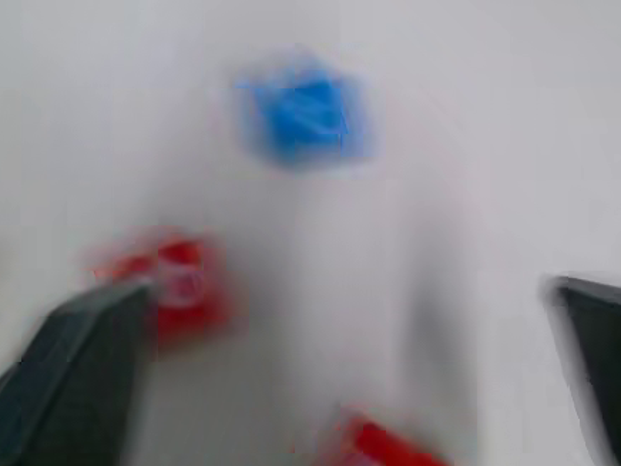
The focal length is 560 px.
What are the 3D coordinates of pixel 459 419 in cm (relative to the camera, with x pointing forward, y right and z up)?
(13.6, 3.6, -4.5)

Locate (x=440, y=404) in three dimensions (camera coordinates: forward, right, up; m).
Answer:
(0.139, 0.032, -0.042)

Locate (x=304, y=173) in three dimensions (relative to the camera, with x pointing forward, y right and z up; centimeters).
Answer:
(17.9, -0.2, 1.9)

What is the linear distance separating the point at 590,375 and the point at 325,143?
11.3 centimetres

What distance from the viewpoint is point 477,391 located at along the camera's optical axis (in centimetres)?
14.0

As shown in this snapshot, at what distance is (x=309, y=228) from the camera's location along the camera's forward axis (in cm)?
16.9

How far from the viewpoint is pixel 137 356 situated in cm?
8.5

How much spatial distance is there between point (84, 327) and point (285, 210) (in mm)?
105

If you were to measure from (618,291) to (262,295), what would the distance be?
0.093 metres

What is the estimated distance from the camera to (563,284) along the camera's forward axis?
100 mm

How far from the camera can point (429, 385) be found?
143 mm

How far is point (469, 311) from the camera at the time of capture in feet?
0.510

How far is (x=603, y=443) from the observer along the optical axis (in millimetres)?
87

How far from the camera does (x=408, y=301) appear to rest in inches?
6.20

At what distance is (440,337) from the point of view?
0.497ft
